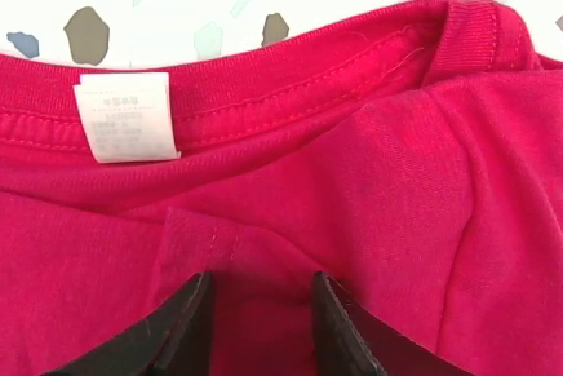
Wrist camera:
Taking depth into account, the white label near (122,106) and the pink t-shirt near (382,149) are 7 centimetres apart.
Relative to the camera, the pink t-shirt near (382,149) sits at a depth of 14 centimetres.
